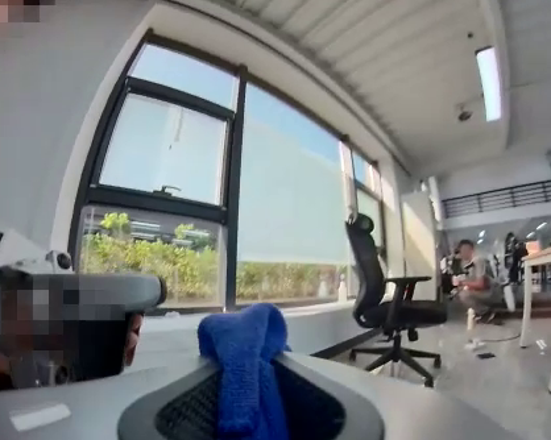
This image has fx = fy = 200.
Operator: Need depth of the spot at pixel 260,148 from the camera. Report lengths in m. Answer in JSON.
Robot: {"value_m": 1.76}
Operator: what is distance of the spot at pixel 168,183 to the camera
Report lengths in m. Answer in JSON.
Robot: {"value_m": 1.16}
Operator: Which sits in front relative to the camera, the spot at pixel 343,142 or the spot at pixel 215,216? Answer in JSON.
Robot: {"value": "spot at pixel 215,216"}
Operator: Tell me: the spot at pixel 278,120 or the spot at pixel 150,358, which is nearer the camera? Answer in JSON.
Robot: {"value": "spot at pixel 150,358"}
